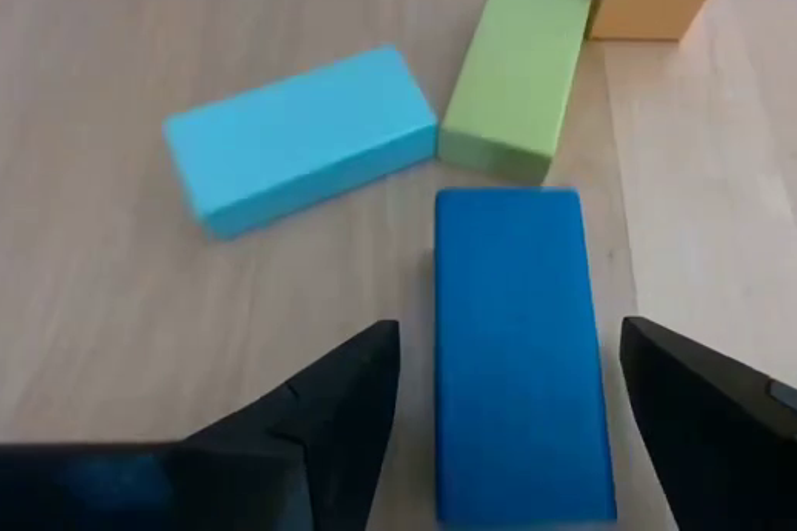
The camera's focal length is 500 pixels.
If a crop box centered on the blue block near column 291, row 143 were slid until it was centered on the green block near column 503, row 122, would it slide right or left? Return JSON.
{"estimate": "right"}
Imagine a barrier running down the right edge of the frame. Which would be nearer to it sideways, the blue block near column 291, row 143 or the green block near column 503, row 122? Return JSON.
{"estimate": "the green block"}
